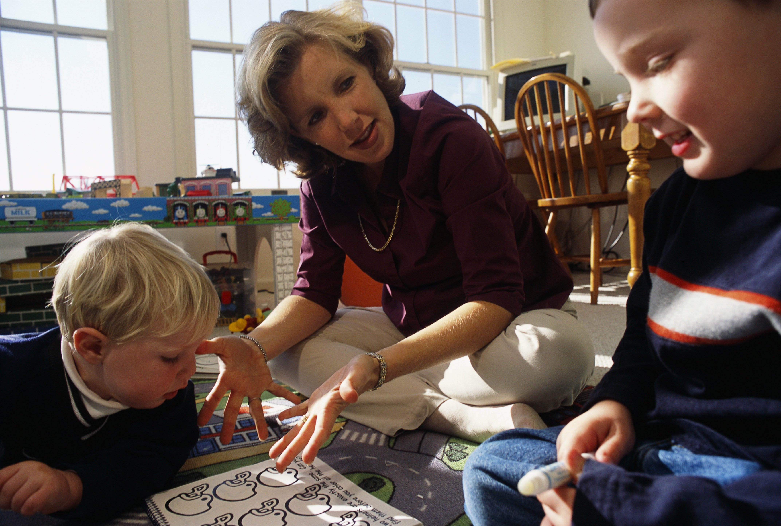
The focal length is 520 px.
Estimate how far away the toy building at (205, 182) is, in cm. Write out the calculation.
Edge pixels: (176, 179), (239, 178)
Actual size ~ 26.8 cm
Size in the image = sqrt((239 - 176)**2 + (179 - 178)**2) = 63 px
Depth = focal length * actual size / size in the image = 520 * 26.8 / 63 = 221.2 cm
